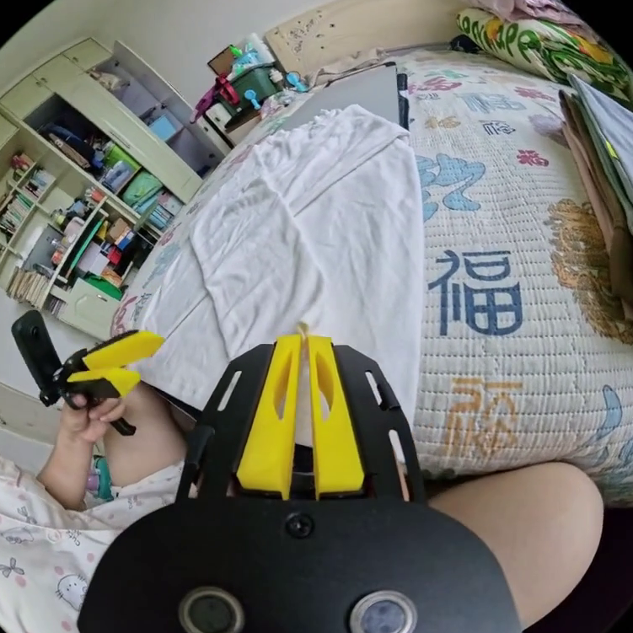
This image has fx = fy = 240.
Q: More than 11 centimetres between the camera and point (452,362)? Reply YES or NO.
A: YES.
Q: Which is the closer of the two, point (467,249) or point (445,457)?
A: Point (445,457).
Q: Which object lies further away from the lens, point (508,295) or point (465,207)?
A: Point (465,207).
Q: Can you tell if point (270,273) is more than 60 centimetres away from the camera? Reply YES or NO.
A: NO.
Q: Depth to point (133,221), please. (in centimeters)
A: 235.7 centimetres.
Q: Estimate how far point (452,362) lies from point (270,273) in the physical scene. (in centimeters)
A: 26.6 centimetres.
